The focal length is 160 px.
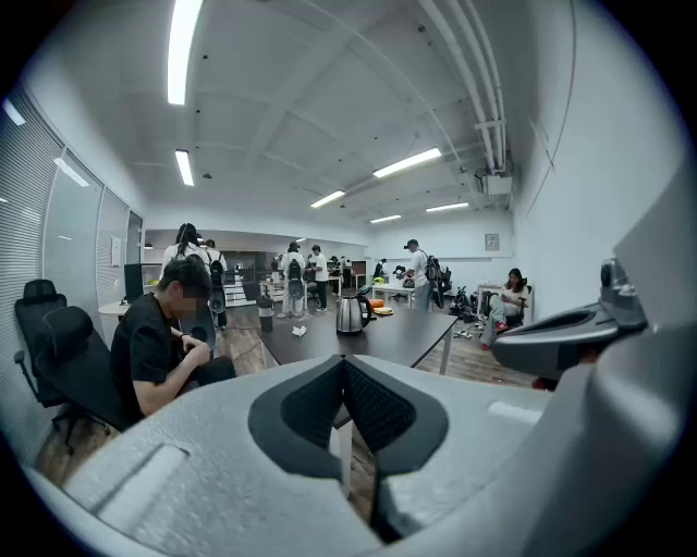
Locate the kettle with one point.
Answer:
(350,314)

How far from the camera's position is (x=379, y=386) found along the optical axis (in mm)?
70

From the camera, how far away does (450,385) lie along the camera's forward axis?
2.18 inches

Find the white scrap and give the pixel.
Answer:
[298, 331]

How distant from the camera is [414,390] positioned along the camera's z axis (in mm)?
59

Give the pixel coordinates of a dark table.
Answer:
(410, 339)

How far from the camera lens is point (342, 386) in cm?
10.0

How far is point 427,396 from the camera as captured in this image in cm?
5.5
